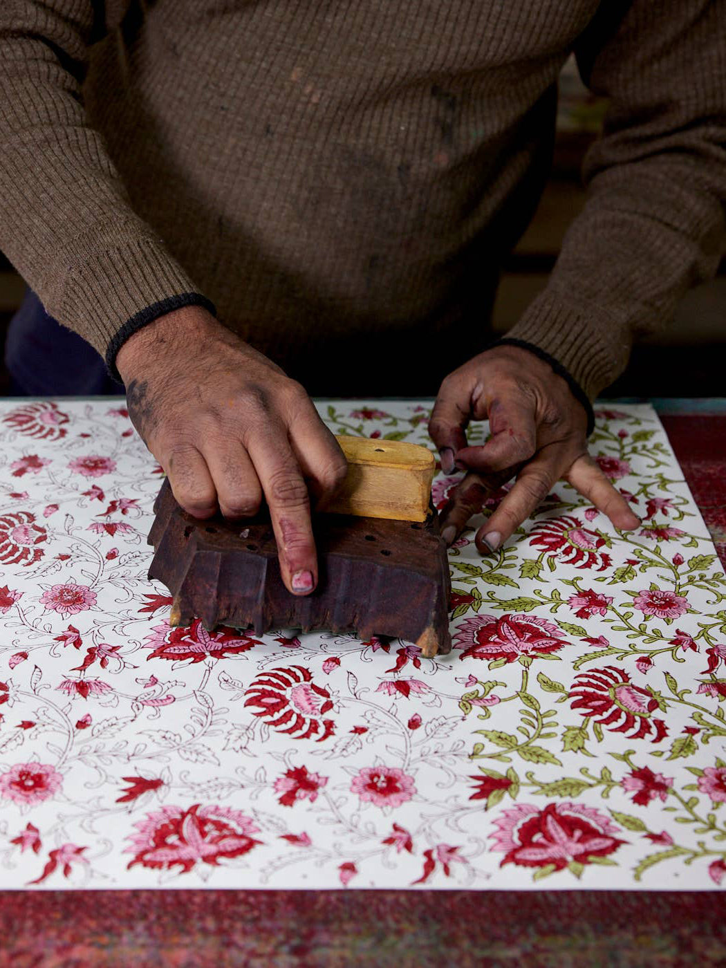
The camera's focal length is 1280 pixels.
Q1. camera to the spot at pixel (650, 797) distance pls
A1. 62.1 cm

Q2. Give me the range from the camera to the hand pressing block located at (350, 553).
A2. 68.6 cm

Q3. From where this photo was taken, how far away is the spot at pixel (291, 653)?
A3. 69.3 cm

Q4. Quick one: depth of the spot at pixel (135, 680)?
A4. 66.8 cm

